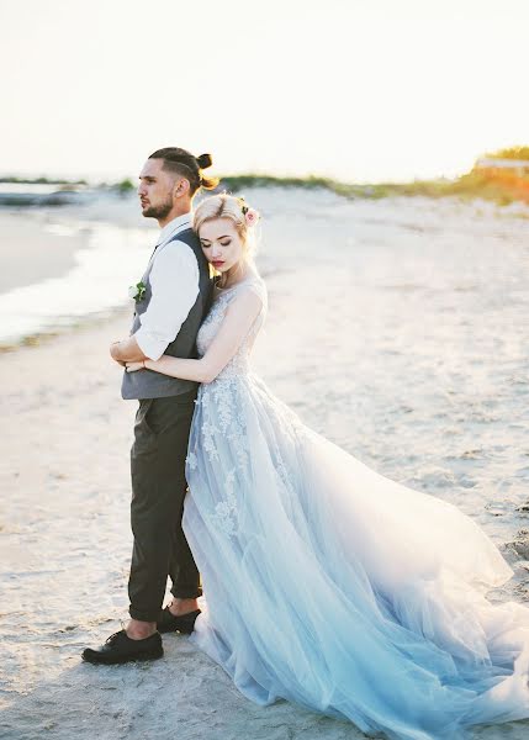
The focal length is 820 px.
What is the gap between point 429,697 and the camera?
10.3ft

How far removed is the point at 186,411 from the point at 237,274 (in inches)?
25.2

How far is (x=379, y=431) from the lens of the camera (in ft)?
22.5

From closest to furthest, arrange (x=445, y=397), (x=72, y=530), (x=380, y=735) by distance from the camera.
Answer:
(x=380, y=735)
(x=72, y=530)
(x=445, y=397)

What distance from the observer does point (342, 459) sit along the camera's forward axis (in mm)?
3729

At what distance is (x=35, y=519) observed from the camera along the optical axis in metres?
5.48

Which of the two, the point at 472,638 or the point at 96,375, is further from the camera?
the point at 96,375

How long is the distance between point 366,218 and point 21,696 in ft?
88.2

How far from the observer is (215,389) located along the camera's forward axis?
11.8 ft

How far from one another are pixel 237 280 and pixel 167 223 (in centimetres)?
41

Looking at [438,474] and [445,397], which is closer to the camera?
[438,474]

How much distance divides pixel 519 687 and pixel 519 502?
2089 millimetres

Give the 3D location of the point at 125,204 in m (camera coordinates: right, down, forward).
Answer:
(-7.48, -8.90, 44.25)

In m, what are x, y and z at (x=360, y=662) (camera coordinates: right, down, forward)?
(0.38, 1.16, 3.28)

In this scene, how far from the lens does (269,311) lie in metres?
12.6

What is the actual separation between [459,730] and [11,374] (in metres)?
7.48

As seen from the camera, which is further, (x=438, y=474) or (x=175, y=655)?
(x=438, y=474)

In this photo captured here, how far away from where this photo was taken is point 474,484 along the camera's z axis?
18.1 ft

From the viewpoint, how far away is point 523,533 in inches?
184

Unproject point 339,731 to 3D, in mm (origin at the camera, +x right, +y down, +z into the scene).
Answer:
(290, 1394, 3176)

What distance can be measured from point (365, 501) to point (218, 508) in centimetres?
67

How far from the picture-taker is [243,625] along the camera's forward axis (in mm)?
3531

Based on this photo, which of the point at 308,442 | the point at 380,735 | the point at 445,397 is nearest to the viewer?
the point at 380,735
